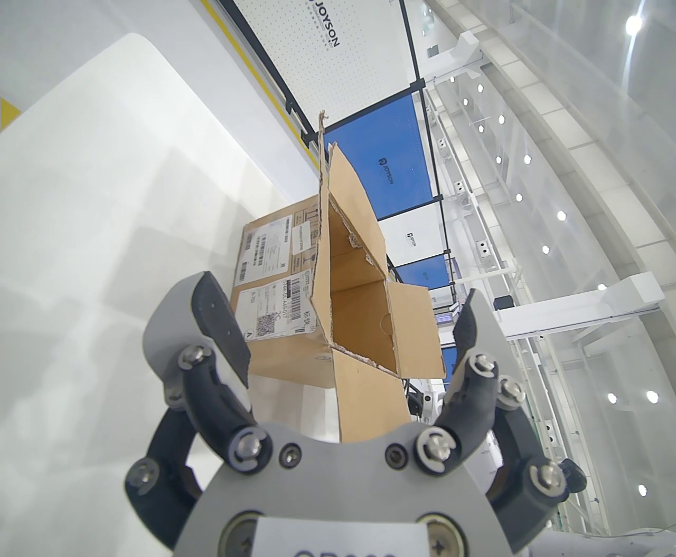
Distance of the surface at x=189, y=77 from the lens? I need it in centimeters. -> I'd say 118.6cm.
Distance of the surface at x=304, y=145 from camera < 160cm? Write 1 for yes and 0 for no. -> 0
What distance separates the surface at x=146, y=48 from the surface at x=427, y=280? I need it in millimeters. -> About 5365mm apart.
